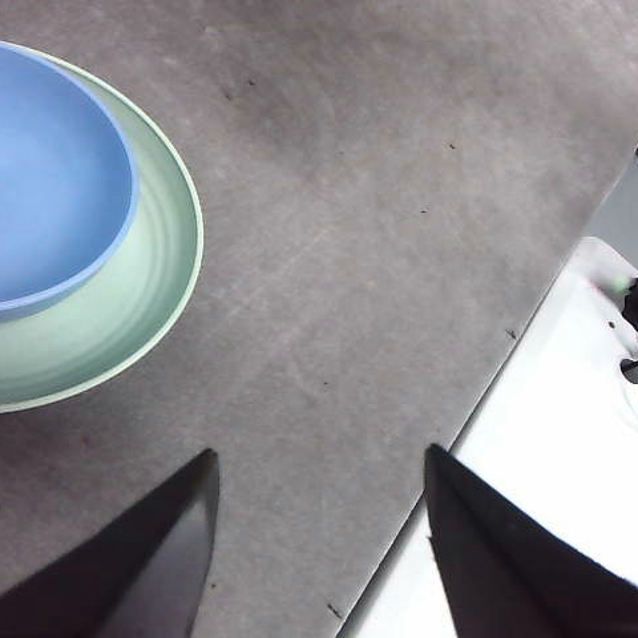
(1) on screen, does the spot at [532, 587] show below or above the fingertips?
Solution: below
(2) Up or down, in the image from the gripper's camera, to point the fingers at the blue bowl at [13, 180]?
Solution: up
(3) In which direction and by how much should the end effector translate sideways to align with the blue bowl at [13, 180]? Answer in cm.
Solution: left 14.6 cm
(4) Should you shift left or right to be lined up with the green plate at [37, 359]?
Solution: left
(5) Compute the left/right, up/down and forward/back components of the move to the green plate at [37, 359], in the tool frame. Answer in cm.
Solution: left 12.2 cm, down 3.5 cm and forward 12.9 cm
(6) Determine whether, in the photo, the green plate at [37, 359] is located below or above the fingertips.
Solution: above
